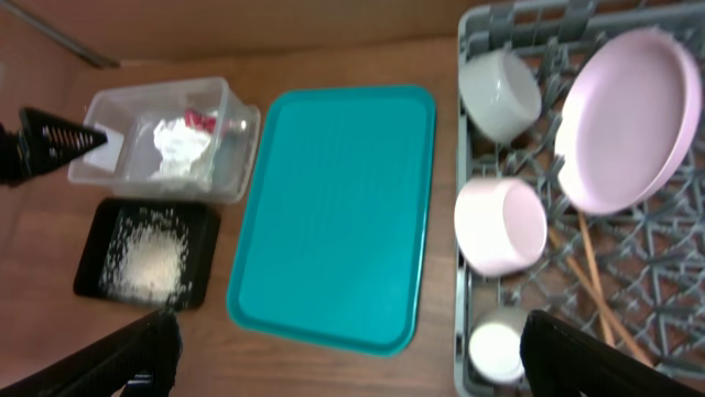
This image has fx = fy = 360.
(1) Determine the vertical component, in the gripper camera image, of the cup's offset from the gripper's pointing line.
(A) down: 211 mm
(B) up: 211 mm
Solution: (A) down: 211 mm
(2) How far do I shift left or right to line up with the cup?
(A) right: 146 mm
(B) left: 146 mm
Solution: (A) right: 146 mm
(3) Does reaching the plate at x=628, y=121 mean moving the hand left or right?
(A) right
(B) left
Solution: (A) right
